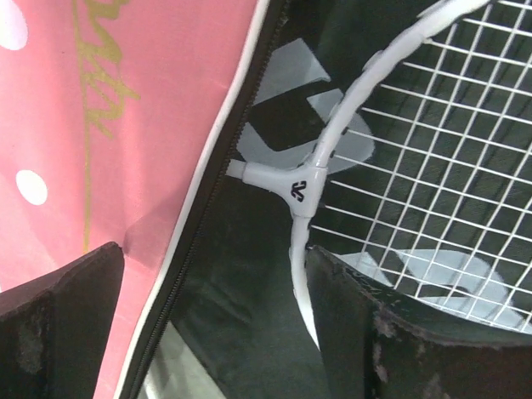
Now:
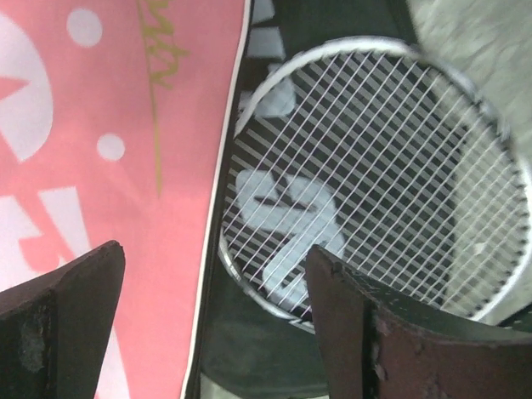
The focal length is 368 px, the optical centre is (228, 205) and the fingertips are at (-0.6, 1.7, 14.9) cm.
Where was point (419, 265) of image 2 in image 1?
out of view
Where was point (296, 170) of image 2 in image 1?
[410, 242]
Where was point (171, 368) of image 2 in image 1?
out of view
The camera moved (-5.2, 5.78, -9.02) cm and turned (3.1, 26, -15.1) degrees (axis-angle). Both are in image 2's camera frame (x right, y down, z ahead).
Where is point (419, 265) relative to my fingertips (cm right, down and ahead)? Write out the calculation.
Match in image 1: out of view, so can't triangulate
Depth by eye ~ 27.9 cm
Right of the camera = (x - centre x) * depth / focal length = (419 - 228) * 27.9 / 368 = 14.5 cm
Down from the camera = (y - centre y) * depth / focal length = (265 - 205) * 27.9 / 368 = 4.5 cm
From the fingertips = (right, down, depth) - fingertips = (14.5, 4.5, 27.9) - (-0.6, 1.7, 14.9) = (15.1, 2.8, 13.0) cm
Between the fingers? no
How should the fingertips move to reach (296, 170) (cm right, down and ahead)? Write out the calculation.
Match in image 1: (410, 242)
Lens distortion: small
Corrected for the turn = (410, 242) rotated by (-3.1, -26, 15.1) degrees = (216, 279)
Parallax in y = 279 - 170 = 109 px
Pixels from centre = 279 - 205 = 74 px
Depth = (focal length * move down - pixels from centre * move ahead) / parallax = (368 * 5.78 - 74 * (-9.02)) / 109 = (2127.04 - (-667.48)) / 109 = 2794.52 / 109 = 25.6 cm
Right of the camera = (x - centre x) * depth / focal length = (296 - 228) * 25.6 / 368 = 4.7 cm
Down from the camera = (y - centre y) * depth / focal length = (170 - 205) * 25.6 / 368 = -2.4 cm
From the fingertips = (right, down, depth) - fingertips = (4.7, -2.4, 25.6) - (-0.6, 1.7, 14.9) = (5.3, -4.1, 10.7) cm
Between the fingers? no
